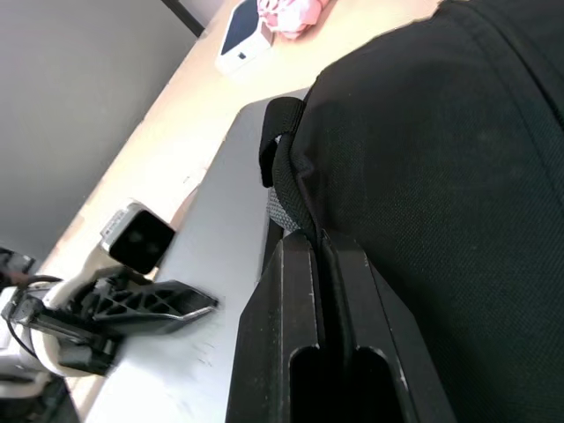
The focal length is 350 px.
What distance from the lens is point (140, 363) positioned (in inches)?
7.25

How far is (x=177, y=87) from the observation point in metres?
0.687

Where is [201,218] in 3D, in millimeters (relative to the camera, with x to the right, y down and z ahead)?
(-55, 6, 236)

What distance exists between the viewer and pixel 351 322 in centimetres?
6.2

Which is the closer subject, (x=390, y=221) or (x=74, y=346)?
(x=390, y=221)

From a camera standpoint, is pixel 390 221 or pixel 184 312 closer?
pixel 390 221

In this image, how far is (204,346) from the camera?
16.8 centimetres

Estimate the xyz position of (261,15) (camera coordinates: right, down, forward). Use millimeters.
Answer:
(-27, -262, 460)

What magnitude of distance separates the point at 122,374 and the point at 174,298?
0.052 m

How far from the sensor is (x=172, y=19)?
2.793 feet

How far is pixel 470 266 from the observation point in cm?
9.3

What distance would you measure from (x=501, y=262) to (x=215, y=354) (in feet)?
0.414

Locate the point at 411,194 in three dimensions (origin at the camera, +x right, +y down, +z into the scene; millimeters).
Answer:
(43, -5, 112)

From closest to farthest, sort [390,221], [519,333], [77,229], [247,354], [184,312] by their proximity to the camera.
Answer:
1. [247,354]
2. [519,333]
3. [390,221]
4. [184,312]
5. [77,229]

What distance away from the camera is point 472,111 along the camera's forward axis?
12.4 cm

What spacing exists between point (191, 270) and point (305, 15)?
36.3 cm

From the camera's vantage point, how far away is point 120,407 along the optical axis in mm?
176

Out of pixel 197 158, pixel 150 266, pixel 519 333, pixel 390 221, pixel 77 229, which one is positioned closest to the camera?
pixel 519 333

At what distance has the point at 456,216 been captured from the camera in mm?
102

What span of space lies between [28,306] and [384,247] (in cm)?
19.4

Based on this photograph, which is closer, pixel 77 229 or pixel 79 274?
pixel 79 274

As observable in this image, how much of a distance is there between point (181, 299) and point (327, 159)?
10.9 centimetres

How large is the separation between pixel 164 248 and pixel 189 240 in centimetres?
5.3
